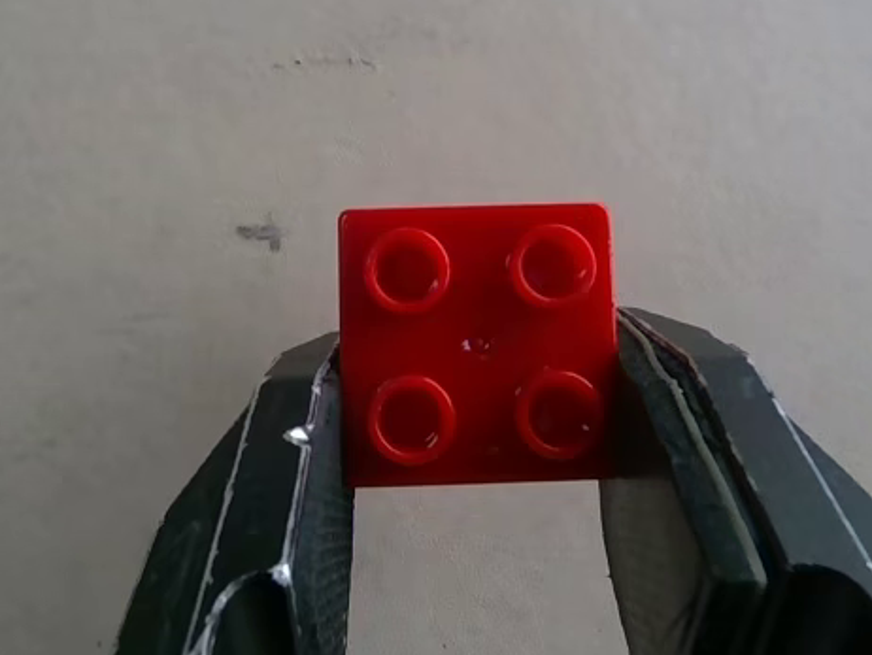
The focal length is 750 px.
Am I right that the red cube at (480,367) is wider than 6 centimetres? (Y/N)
N
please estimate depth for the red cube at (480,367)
about 8.2 centimetres
